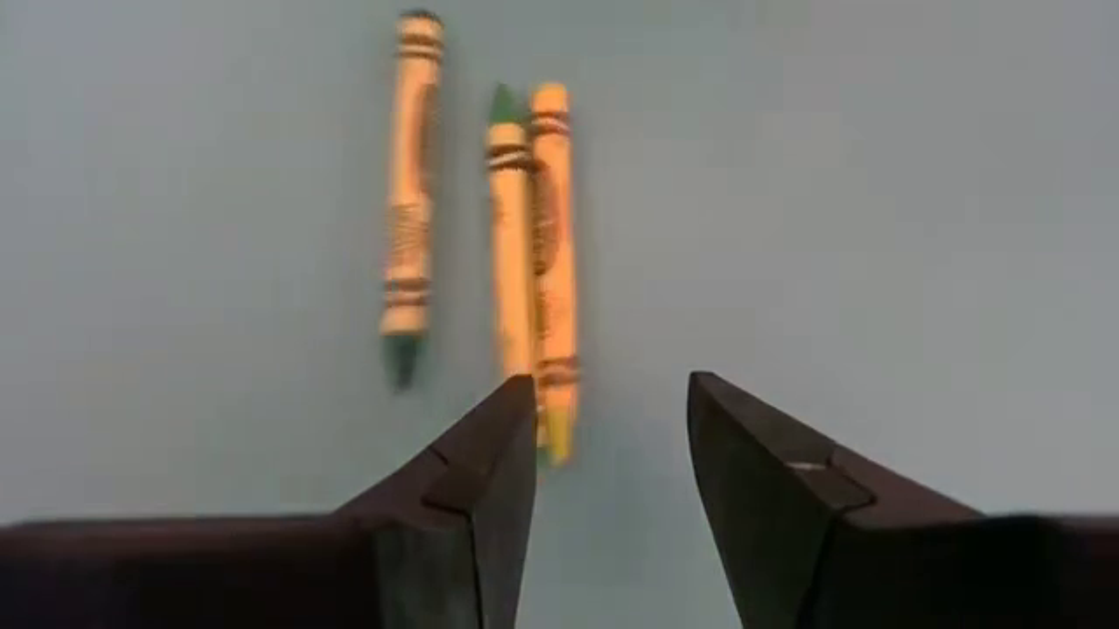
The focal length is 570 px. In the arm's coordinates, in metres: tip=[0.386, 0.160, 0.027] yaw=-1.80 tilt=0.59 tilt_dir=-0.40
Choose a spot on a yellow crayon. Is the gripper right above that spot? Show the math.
Yellow crayon: at (556, 367)
Spot straight below the gripper: (586, 414)
Error right in the picture: about -0.008 m
Error up in the picture: about 0.011 m
Picture right, in the arm's axes = (cos(yaw), sin(yaw)) = (cos(-1.80), sin(-1.80)) = (-0.227, -0.974)
Picture up, in the arm's axes = (-sin(yaw), cos(yaw)) = (0.974, -0.227)
Move = error right * picture right + error up * picture up = -0.008 * (-0.227, -0.974) + 0.011 * (0.974, -0.227) = (0.013, 0.005) m
New position = tip + move = (0.386, 0.160) + (0.013, 0.005) = (0.399, 0.165) m
Length of the move = sqrt(0.013^2 + 0.005^2) = 0.014 m
Lined up (within 0.02 m)? 0.014 < 0.02, so yes
